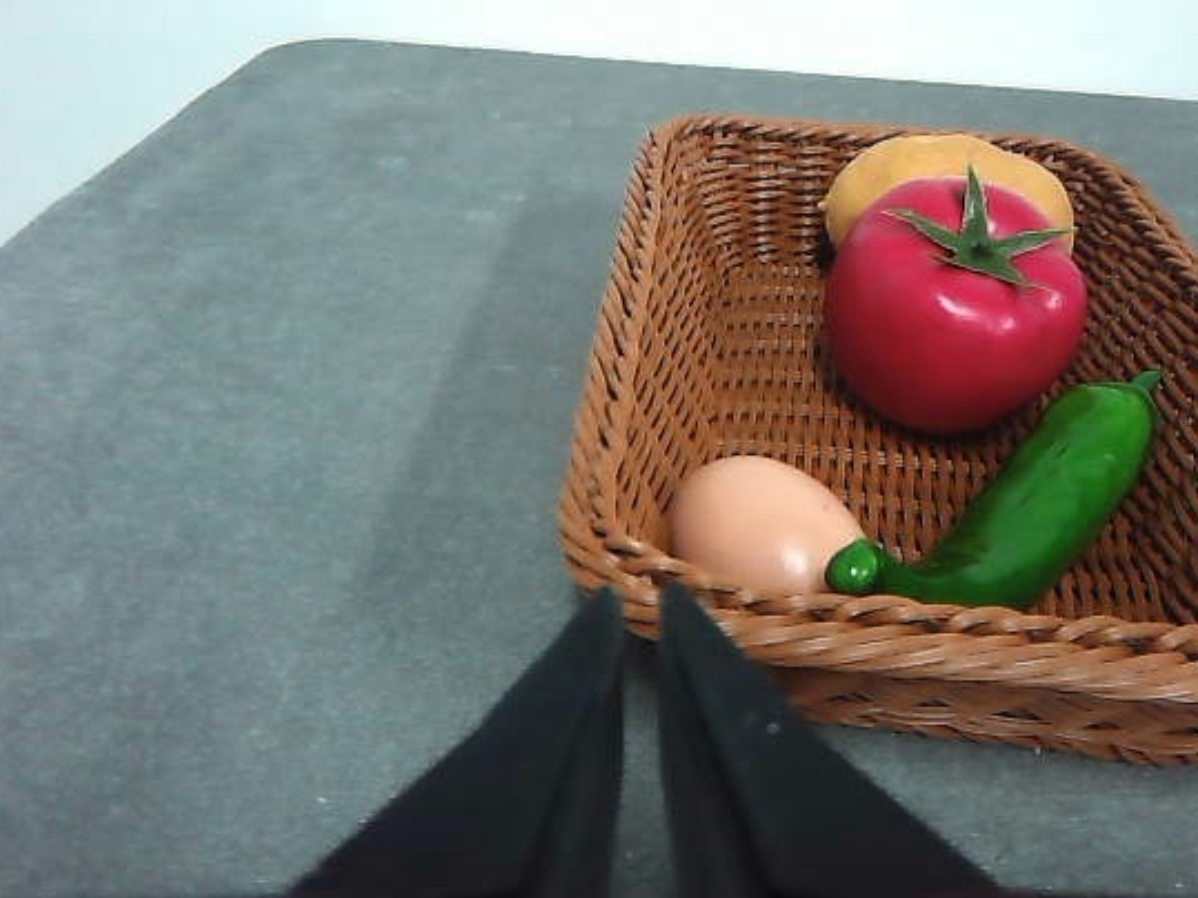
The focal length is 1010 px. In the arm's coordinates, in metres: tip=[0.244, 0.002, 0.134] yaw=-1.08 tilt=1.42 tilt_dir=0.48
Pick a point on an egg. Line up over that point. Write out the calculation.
Egg: pixel (754, 521)
Where the gripper would land: below the picture
Error right in the picture ≈ 0.030 m
Error up in the picture ≈ 0.104 m
Picture right, in the arm's axes = (cos(yaw), sin(yaw)) = (cos(-1.08), sin(-1.08)) = (0.471, -0.882)
Picture up, in the arm's axes = (-sin(yaw), cos(yaw)) = (0.882, 0.471)
Move = error right * picture right + error up * picture up = 0.030 * (0.471, -0.882) + 0.104 * (0.882, 0.471) = (0.106, 0.023) m
Target = tip + move = (0.244, 0.002) + (0.106, 0.023) = (0.350, 0.025) m
Length of the move = sqrt(0.106^2 + 0.023^2) = 0.108 m
Lined up to begin with (within 0.02 m)? 0.108 >= 0.02, so no
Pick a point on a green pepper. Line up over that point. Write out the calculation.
Green pepper: pixel (1061, 483)
Where the gripper would land: below the picture
Error right in the picture ≈ 0.116 m
Error up in the picture ≈ 0.133 m
Picture right, in the arm's axes = (cos(yaw), sin(yaw)) = (cos(-1.08), sin(-1.08)) = (0.471, -0.882)
Picture up, in the arm's axes = (-sin(yaw), cos(yaw)) = (0.882, 0.471)
Move = error right * picture right + error up * picture up = 0.116 * (0.471, -0.882) + 0.133 * (0.882, 0.471) = (0.172, -0.040) m
Target = tip + move = (0.244, 0.002) + (0.172, -0.040) = (0.416, -0.038) m
Length of the move = sqrt(0.172^2 + (-0.040)^2) = 0.177 m
Lined up to begin with (within 0.02 m)? 0.177 >= 0.02, so no
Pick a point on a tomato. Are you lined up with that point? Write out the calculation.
Tomato: pixel (952, 310)
Where the gripper would land: below the picture
Error right in the picture ≈ 0.092 m
Error up in the picture ≈ 0.174 m
Picture right, in the arm's axes = (cos(yaw), sin(yaw)) = (cos(-1.08), sin(-1.08)) = (0.471, -0.882)
Picture up, in the arm's axes = (-sin(yaw), cos(yaw)) = (0.882, 0.471)
Move = error right * picture right + error up * picture up = 0.092 * (0.471, -0.882) + 0.174 * (0.882, 0.471) = (0.197, 0.001) m
Target = tip + move = (0.244, 0.002) + (0.197, 0.001) = (0.441, 0.003) m
Length of the move = sqrt(0.197^2 + 0.001^2) = 0.197 m
Lined up (within 0.02 m)? 0.197 >= 0.02, so no
